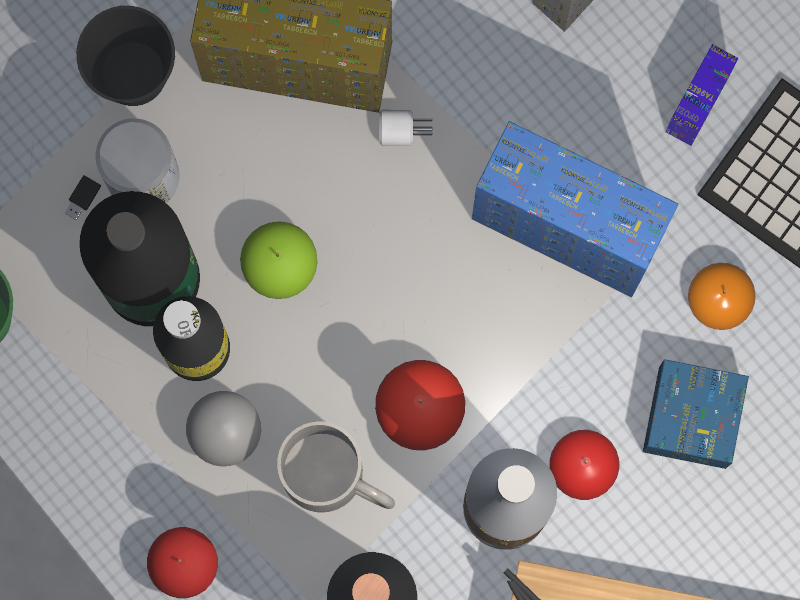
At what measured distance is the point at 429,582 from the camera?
3245 millimetres

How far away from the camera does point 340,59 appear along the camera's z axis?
310.5 cm

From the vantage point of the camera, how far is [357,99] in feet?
10.64

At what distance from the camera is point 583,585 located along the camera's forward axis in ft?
10.36

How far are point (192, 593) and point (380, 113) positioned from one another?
18.12 inches

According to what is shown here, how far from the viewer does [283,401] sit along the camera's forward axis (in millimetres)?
3264

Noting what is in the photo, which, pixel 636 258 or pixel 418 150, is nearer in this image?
pixel 636 258

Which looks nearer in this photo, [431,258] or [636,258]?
[636,258]

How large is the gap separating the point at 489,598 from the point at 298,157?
431 millimetres

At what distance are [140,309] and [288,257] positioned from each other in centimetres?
15.3

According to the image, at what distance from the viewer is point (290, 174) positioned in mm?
3288

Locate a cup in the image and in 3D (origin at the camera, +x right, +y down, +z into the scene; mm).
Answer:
[126, 55], at (-247, -221, 3297)

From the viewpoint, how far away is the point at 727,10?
130.18 inches

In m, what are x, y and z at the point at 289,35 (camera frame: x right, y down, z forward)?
(-0.094, -0.225, 3.108)

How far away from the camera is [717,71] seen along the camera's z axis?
126.72 inches

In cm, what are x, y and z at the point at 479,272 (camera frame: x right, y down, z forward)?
(7.1, -2.5, 327.8)

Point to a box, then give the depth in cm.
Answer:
[297,48], 310.7 cm

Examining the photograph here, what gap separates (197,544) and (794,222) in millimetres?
606
